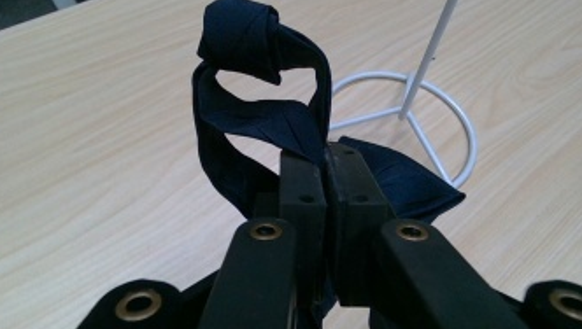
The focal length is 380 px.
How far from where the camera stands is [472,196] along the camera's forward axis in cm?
29.7

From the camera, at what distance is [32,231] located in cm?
26.3

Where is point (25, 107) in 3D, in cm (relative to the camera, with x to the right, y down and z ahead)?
(-22.5, -4.8, 32.2)

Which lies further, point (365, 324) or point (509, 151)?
point (509, 151)

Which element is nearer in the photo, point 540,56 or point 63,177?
point 63,177

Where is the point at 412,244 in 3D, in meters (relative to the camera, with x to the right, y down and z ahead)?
(0.023, 0.015, 0.071)

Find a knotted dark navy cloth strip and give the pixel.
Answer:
(258,97)

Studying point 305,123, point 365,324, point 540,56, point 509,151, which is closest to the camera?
point 305,123

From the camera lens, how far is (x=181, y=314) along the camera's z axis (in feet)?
0.20

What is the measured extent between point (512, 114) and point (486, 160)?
6.5 cm

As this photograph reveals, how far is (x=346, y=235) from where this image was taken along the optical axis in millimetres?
83

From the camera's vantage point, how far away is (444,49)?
0.39 meters

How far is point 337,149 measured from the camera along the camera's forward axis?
121 mm

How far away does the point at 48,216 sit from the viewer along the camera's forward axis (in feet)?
0.89

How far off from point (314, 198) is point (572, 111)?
1.236 feet

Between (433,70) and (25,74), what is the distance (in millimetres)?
379

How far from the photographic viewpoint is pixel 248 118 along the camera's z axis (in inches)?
4.97

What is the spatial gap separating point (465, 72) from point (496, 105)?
0.05 m
